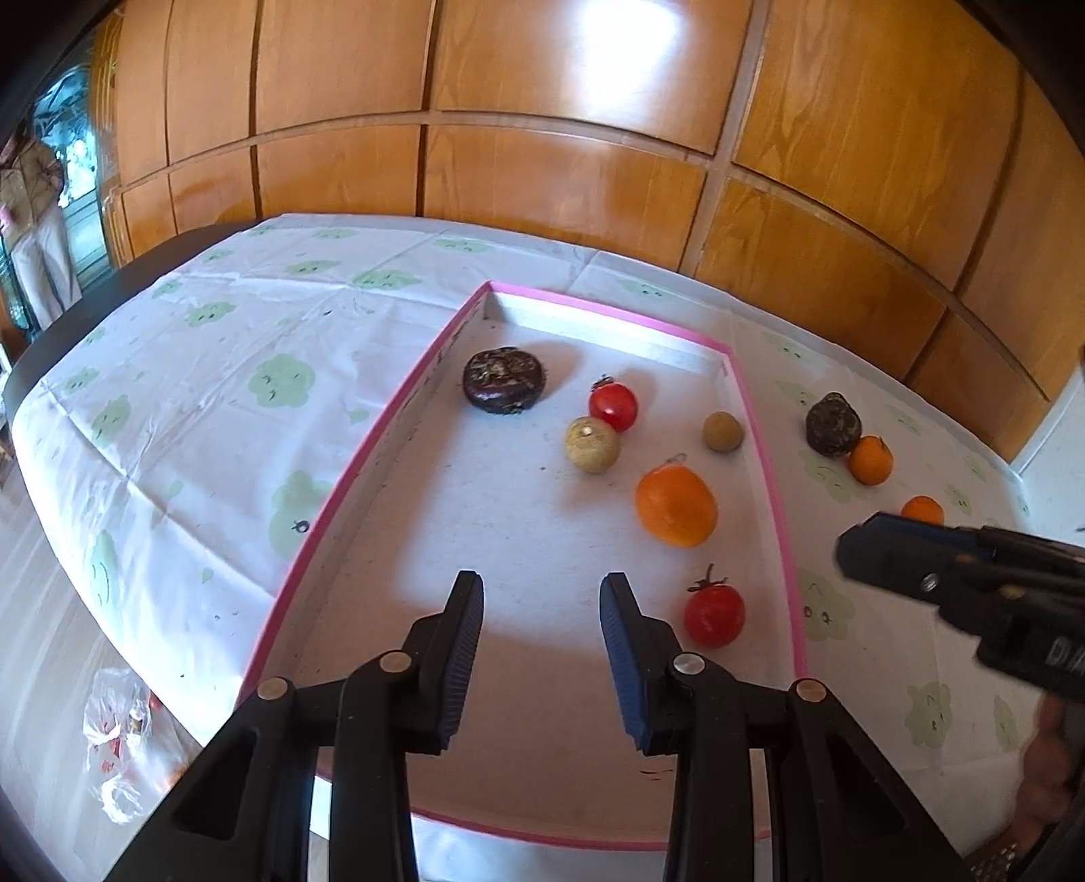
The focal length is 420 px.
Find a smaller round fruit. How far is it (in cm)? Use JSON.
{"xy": [593, 445], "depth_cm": 19.7}
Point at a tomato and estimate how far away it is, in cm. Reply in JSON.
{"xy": [612, 402], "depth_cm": 22.0}
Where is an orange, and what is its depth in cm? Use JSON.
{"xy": [676, 503], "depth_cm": 17.1}
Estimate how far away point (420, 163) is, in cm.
45.0
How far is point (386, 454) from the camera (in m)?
0.183
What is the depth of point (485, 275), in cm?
36.1
